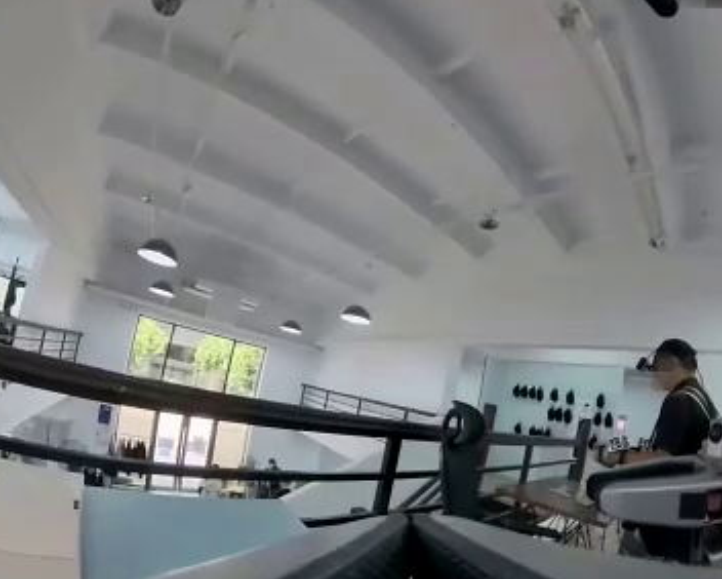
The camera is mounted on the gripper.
the spot at pixel (x=261, y=282) depth (from camera)	7.1 meters
proximity winner the spot at pixel (x=312, y=508) vs the spot at pixel (x=396, y=237)	The spot at pixel (x=312, y=508)
which farther the spot at pixel (x=532, y=417) vs the spot at pixel (x=259, y=259)	The spot at pixel (x=259, y=259)
the spot at pixel (x=419, y=263) to the spot at pixel (x=312, y=508) straight line	4.7 meters
the spot at pixel (x=419, y=263) camera distance	6.0 meters
3D dist the spot at pixel (x=261, y=282) to the spot at pixel (x=532, y=417)	6.4 meters
